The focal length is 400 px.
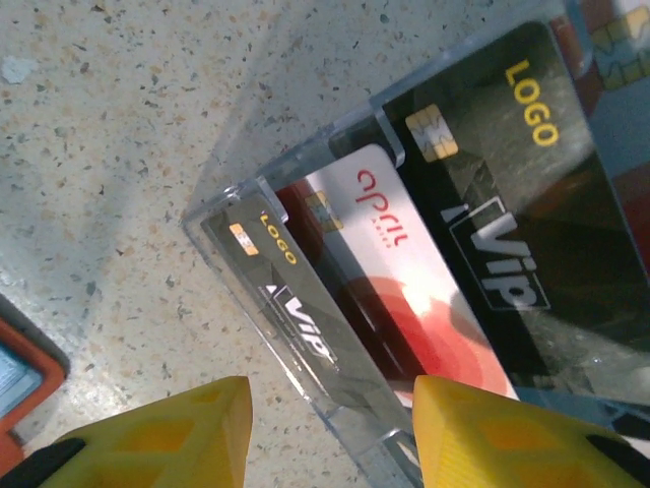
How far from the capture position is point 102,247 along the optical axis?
0.450ft

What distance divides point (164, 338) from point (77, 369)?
3.2 centimetres

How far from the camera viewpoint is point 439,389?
0.264 feet

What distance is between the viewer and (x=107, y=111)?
13.1 cm

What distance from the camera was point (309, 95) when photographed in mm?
144

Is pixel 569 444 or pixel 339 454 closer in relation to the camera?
pixel 569 444

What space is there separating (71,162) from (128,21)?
50 mm

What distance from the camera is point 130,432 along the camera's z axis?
0.223ft

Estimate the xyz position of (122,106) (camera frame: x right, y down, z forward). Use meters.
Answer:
(-0.068, -0.047, 0.132)

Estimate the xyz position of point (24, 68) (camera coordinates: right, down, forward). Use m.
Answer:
(-0.095, -0.056, 0.124)

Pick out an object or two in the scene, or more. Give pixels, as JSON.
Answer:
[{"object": "credit cards", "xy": [405, 295]}]

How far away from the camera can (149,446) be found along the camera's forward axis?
73 millimetres

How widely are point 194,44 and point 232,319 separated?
0.322 feet

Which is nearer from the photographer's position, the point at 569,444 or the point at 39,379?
the point at 569,444

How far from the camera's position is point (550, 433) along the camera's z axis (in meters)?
0.065

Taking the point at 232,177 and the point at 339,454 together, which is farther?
the point at 339,454

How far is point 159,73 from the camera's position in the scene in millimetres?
133
